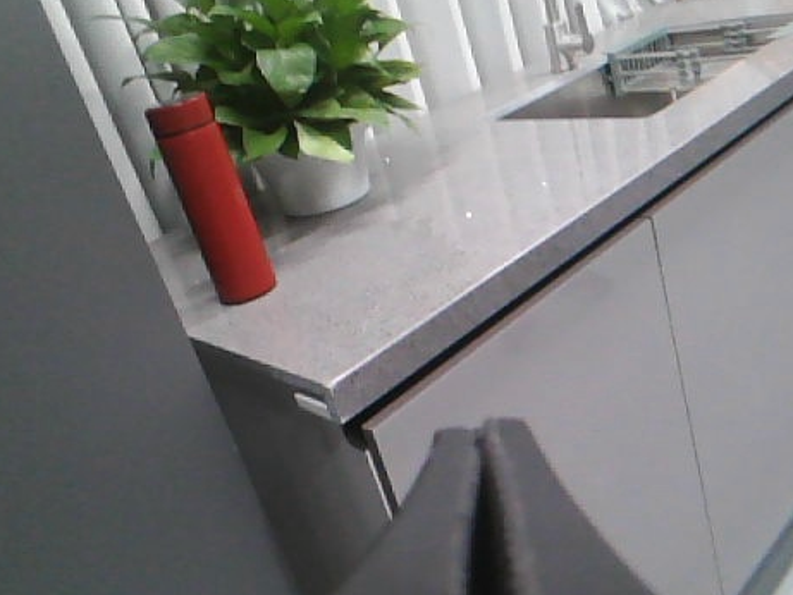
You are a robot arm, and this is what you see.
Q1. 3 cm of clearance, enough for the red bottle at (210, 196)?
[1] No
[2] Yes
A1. 1

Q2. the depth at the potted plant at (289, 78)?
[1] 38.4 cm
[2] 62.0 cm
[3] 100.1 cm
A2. 3

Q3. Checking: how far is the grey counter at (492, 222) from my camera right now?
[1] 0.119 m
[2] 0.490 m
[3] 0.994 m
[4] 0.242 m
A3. 3

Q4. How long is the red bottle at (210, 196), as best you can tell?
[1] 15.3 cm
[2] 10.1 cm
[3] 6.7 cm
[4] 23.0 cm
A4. 4

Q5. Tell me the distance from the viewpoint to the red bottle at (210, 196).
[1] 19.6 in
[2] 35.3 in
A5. 2

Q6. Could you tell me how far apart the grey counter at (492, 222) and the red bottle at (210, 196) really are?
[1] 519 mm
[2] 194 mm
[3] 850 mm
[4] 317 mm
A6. 4

